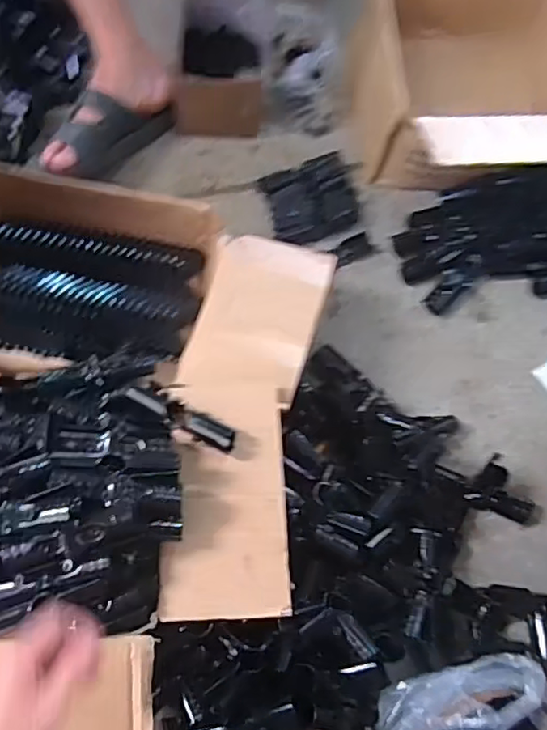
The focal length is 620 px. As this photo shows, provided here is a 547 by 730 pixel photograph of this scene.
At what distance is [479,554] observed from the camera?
811 millimetres

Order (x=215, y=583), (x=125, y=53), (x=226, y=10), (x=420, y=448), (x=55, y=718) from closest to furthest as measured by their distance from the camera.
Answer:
(x=55, y=718) < (x=215, y=583) < (x=420, y=448) < (x=125, y=53) < (x=226, y=10)

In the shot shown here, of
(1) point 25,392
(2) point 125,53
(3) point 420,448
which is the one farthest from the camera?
(2) point 125,53

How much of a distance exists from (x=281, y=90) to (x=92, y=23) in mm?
302

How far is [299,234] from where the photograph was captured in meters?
0.998

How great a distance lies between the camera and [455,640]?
2.469 feet

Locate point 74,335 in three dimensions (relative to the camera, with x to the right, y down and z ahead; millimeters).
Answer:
(-272, -35, 835)

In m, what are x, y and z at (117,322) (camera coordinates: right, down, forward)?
(-0.219, -0.053, 0.863)

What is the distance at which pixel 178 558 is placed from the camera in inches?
23.94

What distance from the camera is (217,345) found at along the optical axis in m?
0.757

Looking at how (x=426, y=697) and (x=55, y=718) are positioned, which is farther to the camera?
(x=426, y=697)

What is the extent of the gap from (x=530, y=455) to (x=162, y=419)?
0.517m

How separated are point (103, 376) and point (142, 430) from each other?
0.087 meters

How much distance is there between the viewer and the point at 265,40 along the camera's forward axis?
1146 mm

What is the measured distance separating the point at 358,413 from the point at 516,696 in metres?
0.364

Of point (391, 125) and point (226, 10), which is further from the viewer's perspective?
point (226, 10)

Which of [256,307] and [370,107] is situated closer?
[256,307]

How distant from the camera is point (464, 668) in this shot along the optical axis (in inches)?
26.75

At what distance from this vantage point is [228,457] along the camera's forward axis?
675mm

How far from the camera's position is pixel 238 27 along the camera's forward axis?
1.118 meters

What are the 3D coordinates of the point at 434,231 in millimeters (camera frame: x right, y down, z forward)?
(230, -183, 1031)

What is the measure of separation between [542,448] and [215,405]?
46.6 cm

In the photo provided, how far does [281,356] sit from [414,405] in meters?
0.247
